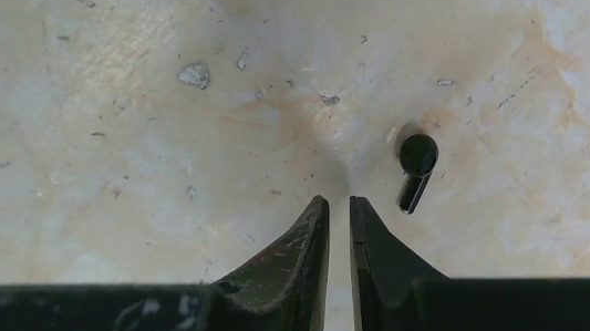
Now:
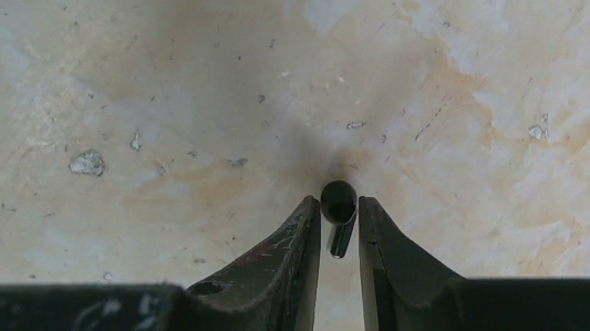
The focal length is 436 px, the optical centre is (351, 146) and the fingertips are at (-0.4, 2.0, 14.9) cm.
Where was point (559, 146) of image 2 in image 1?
out of view
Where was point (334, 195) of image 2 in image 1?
[416, 148]
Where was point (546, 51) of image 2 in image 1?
out of view
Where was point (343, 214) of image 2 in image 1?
[424, 166]
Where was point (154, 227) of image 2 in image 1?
[242, 150]
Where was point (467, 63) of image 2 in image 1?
[561, 39]
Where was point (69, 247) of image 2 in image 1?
[163, 154]
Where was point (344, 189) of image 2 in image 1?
[427, 142]
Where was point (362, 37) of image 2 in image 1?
out of view
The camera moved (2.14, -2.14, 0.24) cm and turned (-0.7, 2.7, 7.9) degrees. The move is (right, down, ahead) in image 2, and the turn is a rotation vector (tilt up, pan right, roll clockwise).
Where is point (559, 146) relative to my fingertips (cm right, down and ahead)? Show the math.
Match in image 1: out of view, so can't triangulate
Estimated depth ≈ 19.7 cm
Right of the camera = (x - centre x) · depth / focal length = (559 - 351) · 19.7 / 436 = 9.4 cm
Down from the camera = (y - centre y) · depth / focal length = (146 - 146) · 19.7 / 436 = 0.0 cm
From the fingertips = (right, down, depth) - fingertips = (9.4, 0.0, 19.7) - (-0.4, 2.0, 14.9) = (9.8, -2.0, 4.8) cm
Between the fingers? no
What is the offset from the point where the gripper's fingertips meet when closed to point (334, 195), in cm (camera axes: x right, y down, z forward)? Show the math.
Match in image 1: (416, 148)
Lens distortion: small
With the camera's turn undone = (416, 148) rotated by (0.7, -2.7, -7.9) degrees = (394, 135)
Disparity in x = 394 - 334 = 60 px
Pixels from centre = 394 - 351 = 43 px
Depth = (focal length · move right - pixels from centre · move ahead) / disparity = (436 · 2.14 - 43 · 0.24) / 60 = (933.04 - 10.32) / 60 = 922.72 / 60 = 15.4 cm
Right of the camera = (x - centre x) · depth / focal length = (334 - 351) · 15.4 / 436 = -0.6 cm
Down from the camera = (y - centre y) · depth / focal length = (195 - 146) · 15.4 / 436 = 1.7 cm
From the fingertips = (right, down, depth) - fingertips = (-0.6, 1.7, 15.4) - (-0.4, 2.0, 14.9) = (-0.2, -0.3, 0.5) cm
Between the fingers? maybe
